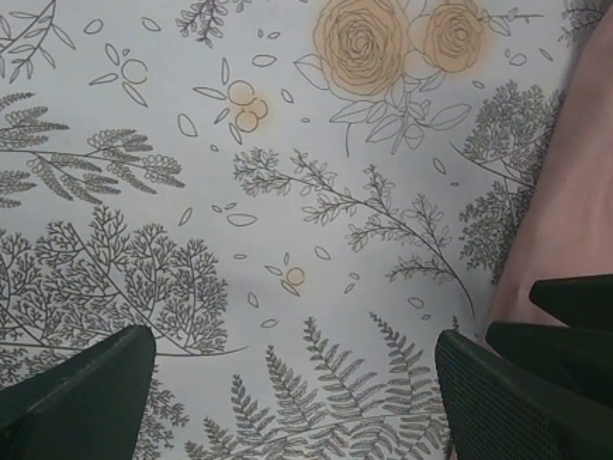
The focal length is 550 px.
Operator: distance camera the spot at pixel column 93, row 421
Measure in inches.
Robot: 4.2 in.
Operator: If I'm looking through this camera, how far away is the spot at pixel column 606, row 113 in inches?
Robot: 10.2 in.
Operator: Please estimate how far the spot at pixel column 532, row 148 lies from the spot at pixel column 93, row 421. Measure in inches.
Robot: 8.5 in.
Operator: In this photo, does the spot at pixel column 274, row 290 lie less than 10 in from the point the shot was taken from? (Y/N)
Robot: Y.
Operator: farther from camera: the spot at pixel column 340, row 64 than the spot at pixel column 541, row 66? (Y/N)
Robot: N.
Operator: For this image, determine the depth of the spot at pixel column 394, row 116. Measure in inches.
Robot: 8.8 in.
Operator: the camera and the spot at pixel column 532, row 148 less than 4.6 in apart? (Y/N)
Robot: N.
